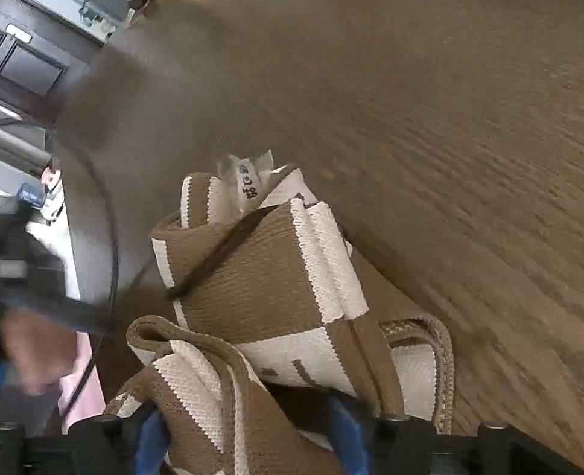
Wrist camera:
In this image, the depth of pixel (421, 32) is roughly 229 millimeters.
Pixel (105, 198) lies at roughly 453 millimeters from the camera.
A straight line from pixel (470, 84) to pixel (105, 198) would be 388 millimeters long.
